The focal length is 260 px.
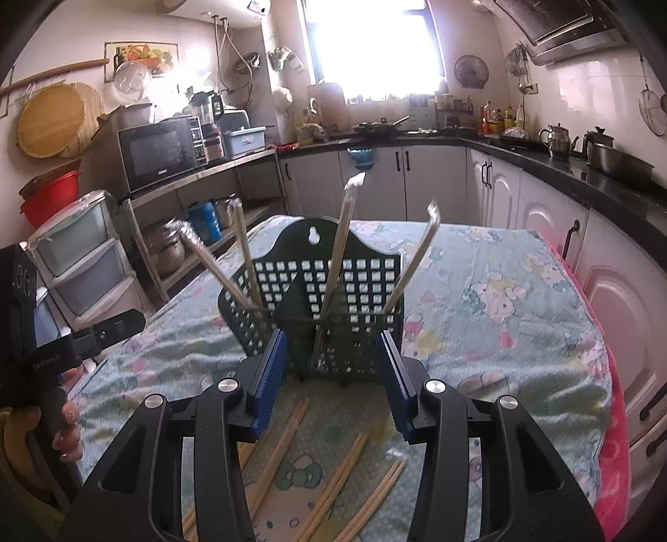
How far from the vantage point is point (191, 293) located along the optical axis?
48.6 cm

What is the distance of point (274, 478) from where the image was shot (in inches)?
6.96

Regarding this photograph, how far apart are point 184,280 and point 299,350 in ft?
3.31

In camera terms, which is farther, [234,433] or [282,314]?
[282,314]

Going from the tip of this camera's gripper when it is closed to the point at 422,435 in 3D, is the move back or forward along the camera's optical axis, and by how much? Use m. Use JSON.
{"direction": "back", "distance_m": 0.067}

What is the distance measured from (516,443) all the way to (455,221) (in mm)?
1748

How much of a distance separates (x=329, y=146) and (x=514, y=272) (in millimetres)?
1463

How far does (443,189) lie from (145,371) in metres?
1.70

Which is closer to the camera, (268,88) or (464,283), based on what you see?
(464,283)

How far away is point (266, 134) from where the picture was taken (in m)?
1.67

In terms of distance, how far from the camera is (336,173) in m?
1.62

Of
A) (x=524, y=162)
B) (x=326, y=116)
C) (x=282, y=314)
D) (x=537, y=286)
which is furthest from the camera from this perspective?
(x=326, y=116)

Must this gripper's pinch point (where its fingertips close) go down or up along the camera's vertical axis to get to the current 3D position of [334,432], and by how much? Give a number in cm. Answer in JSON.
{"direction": "down", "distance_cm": 11.8}

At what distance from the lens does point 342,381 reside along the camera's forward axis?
268 millimetres

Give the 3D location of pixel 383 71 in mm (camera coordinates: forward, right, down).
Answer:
(1621, 442, -1704)

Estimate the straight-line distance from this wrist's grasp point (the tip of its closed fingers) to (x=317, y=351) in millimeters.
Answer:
131

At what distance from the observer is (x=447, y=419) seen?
2.38 inches

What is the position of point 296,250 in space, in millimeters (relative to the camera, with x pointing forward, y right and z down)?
(274, -37, -26)

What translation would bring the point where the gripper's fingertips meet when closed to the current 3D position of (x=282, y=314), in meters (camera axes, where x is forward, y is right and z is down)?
(0.108, -0.047, 0.002)

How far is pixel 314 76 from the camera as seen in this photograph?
5.793 feet

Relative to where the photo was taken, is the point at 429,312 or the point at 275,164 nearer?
the point at 429,312

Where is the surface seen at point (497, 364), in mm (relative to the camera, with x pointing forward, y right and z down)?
(239, 195, 105)

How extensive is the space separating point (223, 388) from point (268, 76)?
222.5 cm

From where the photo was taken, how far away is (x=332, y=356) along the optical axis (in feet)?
0.81

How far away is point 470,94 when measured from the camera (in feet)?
4.65

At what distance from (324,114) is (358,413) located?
2185 mm

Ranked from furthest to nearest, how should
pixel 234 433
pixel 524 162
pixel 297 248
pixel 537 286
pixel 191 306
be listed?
pixel 524 162, pixel 191 306, pixel 537 286, pixel 297 248, pixel 234 433
